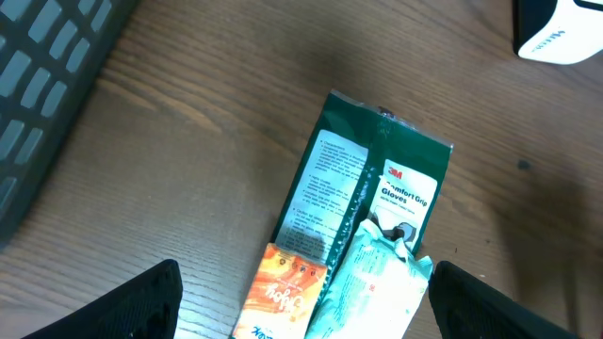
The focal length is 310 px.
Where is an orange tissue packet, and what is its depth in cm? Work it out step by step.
Position in the image: (281, 299)
Endpoints: (251, 290), (311, 313)
Apparent span = sqrt((311 - 251)**2 + (313 - 290)**2) = 64 px
Actual span ~ 4.9 cm
Distance = focal length * actual span / apparent span = 310 * 4.9 / 64 = 23.7 cm
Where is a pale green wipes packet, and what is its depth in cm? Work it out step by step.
Position in the image: (378, 288)
Endpoints: (334, 277), (412, 316)
Apparent span = sqrt((412 - 334)**2 + (316 - 277)**2) = 87 px
Actual span ~ 7.2 cm
Distance = focal length * actual span / apparent span = 310 * 7.2 / 87 = 25.7 cm
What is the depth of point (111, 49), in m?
0.273
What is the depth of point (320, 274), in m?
0.236
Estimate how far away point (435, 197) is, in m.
0.304
